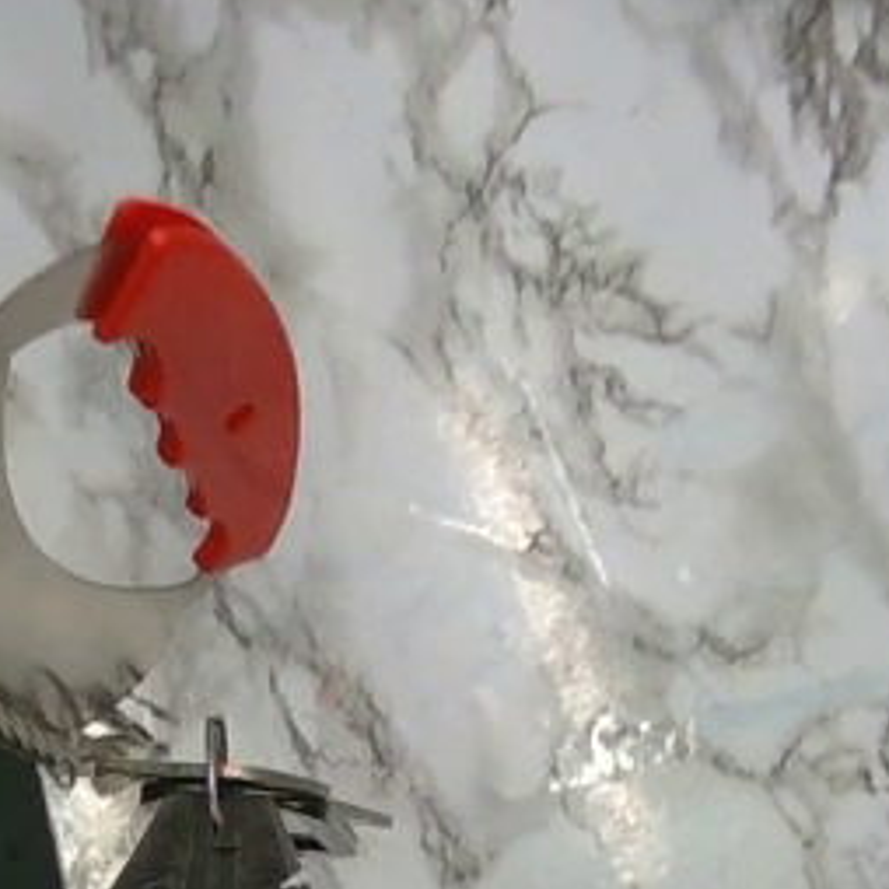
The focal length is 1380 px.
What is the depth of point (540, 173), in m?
0.448
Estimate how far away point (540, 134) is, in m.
0.452
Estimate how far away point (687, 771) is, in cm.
38.6
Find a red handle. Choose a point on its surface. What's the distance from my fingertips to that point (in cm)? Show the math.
Where the fingertips would meet: pixel (222, 826), depth ~ 14.9 cm
Red handle: pixel (173, 288), depth ~ 19.9 cm
Forward = object depth - fingertip depth = 19.9 - 14.9 = 5.0 cm
Right of the fingertips ~ -0.9 cm
Down from the fingertips ~ -7.1 cm
Straight-line distance = sqrt(forward**2 + right**2 + down**2) = sqrt(5.0**2 + (-0.9)**2 + (-7.1)**2) = 8.7 cm
